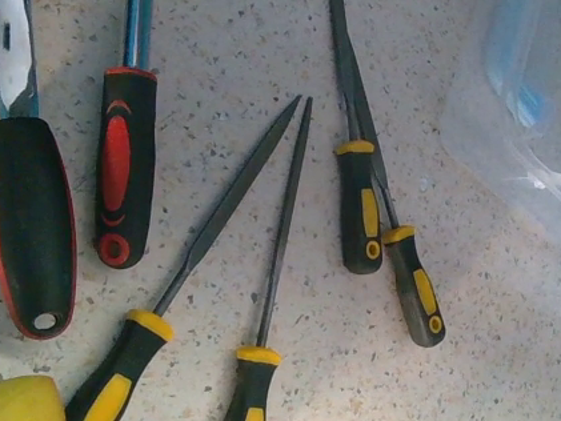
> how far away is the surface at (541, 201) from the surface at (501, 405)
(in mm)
123 mm
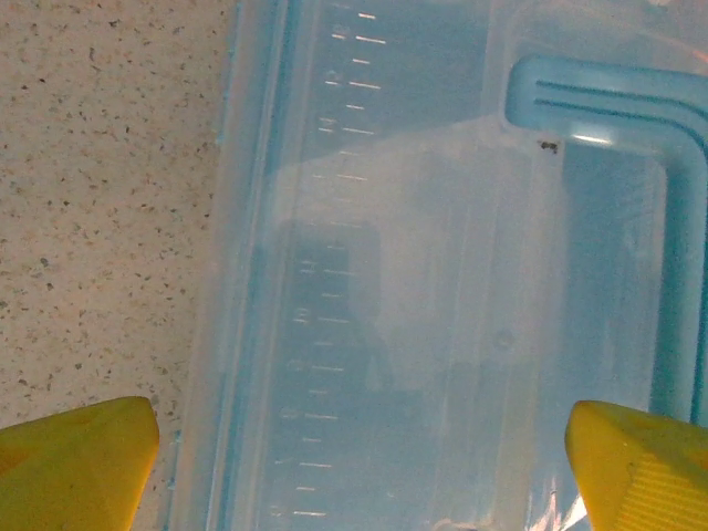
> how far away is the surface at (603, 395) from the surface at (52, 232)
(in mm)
291 mm
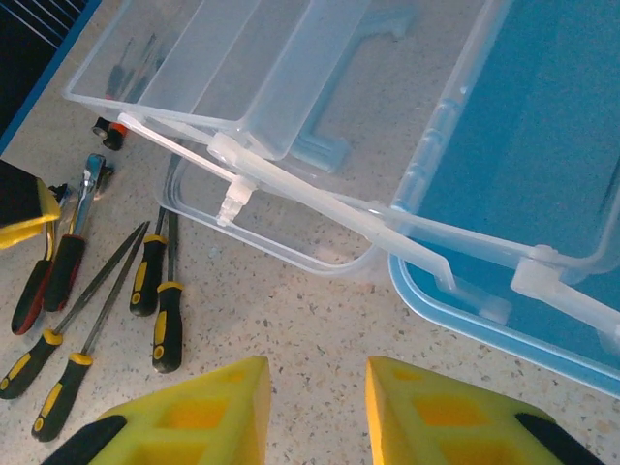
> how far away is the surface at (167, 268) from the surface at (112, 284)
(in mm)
60 mm
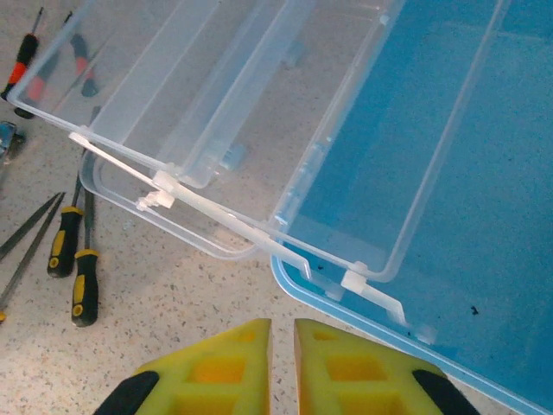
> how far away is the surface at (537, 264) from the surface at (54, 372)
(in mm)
345 mm
